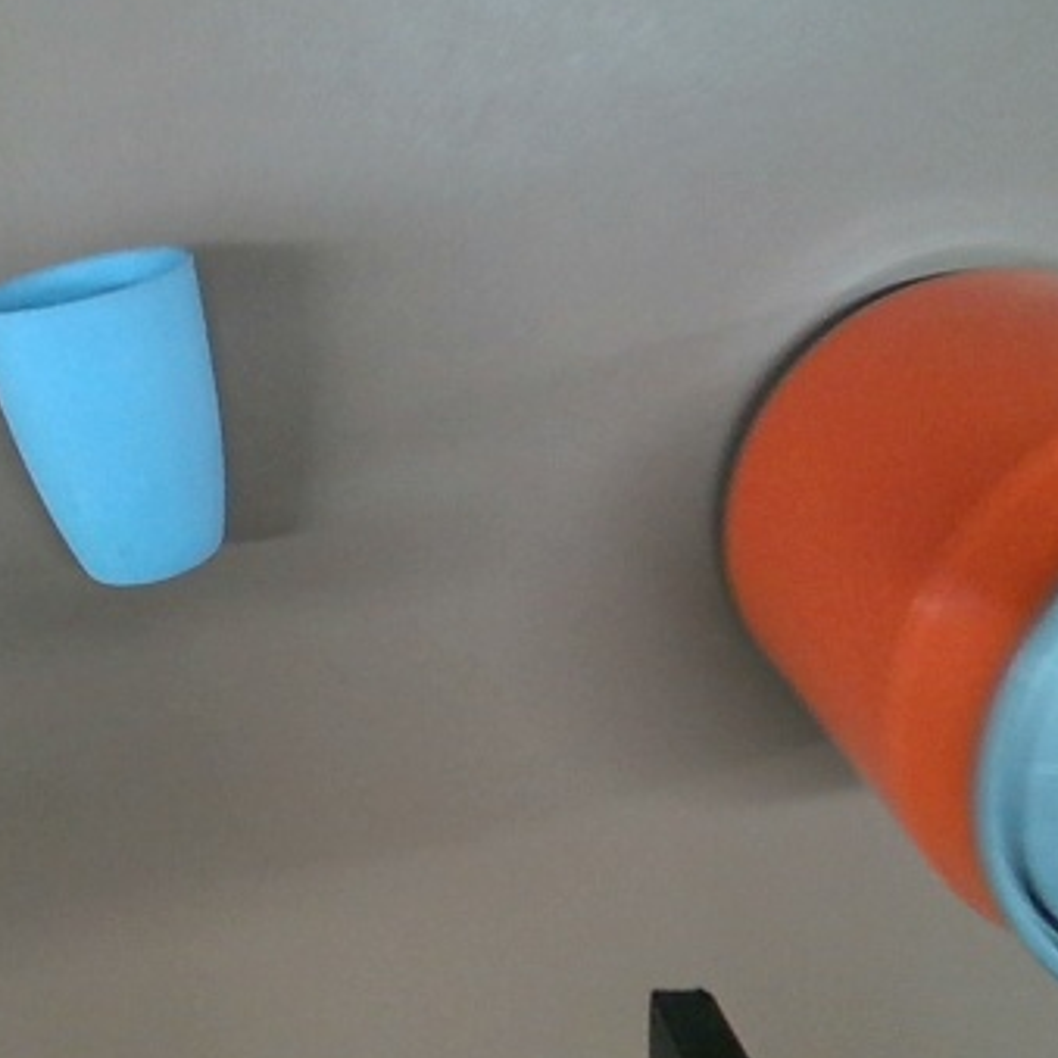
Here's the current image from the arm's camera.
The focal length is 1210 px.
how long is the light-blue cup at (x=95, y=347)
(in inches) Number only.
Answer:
4.8
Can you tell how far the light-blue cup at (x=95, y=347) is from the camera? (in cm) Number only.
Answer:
39.3
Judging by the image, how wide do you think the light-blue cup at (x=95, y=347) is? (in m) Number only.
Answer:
0.071
